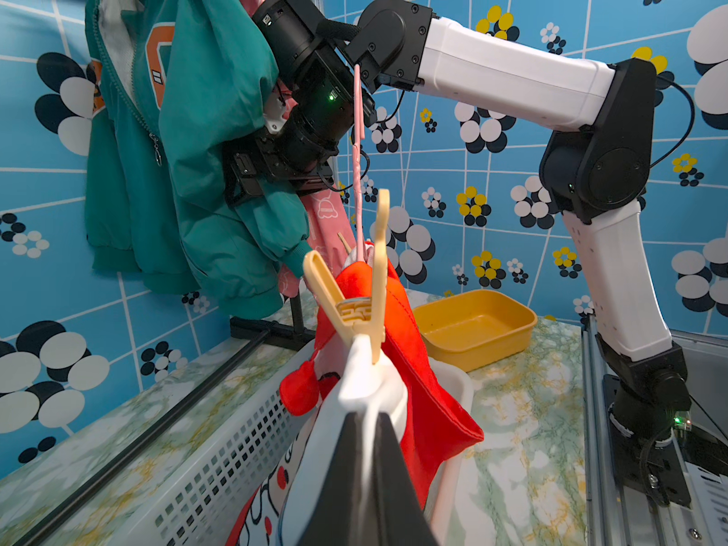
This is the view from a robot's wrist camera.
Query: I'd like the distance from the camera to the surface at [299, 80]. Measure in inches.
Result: 11.7 in
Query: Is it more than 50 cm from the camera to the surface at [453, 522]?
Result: No
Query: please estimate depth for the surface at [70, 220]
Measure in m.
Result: 0.488 m
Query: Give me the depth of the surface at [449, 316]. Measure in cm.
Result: 72.0 cm
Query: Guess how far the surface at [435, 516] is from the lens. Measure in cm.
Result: 27.8 cm
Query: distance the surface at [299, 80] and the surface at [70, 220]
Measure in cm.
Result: 46.6 cm
